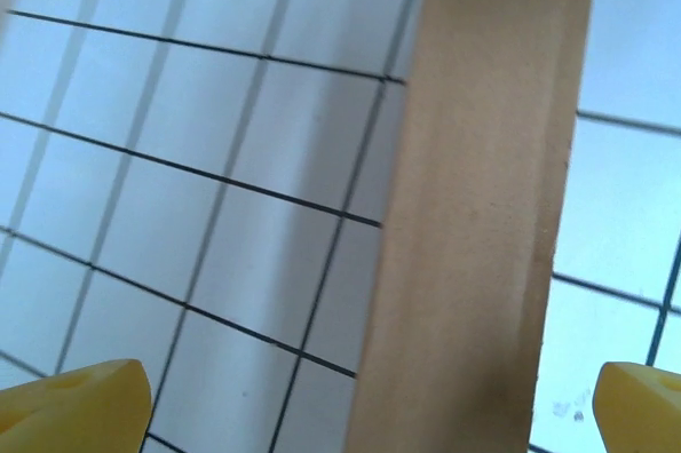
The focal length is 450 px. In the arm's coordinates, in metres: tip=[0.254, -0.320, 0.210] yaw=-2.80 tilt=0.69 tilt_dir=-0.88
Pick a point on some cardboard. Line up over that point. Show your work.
Cardboard: pixel (441, 415)
Going straight down, the gripper lands at: (409, 359)
Offset right in the image ≈ 0.008 m
Offset up in the image ≈ -0.016 m
Image right, in the arm's axes = (cos(yaw), sin(yaw)) = (cos(-2.80), sin(-2.80)) = (-0.942, -0.335)
Image up, in the arm's axes = (-sin(yaw), cos(yaw)) = (0.335, -0.942)
Move = offset right × image right + offset up × image up = 0.008 × (-0.942, -0.335) + (-0.016) × (0.335, -0.942) = (-0.013, 0.012) m
Goal = tip + move = (0.254, -0.320) + (-0.013, 0.012) = (0.241, -0.308) m
Distance to move = √((-0.013)² + 0.012²) = 0.018 m
Lined up before moving (within 0.02 m)? 0.018 < 0.02, so yes
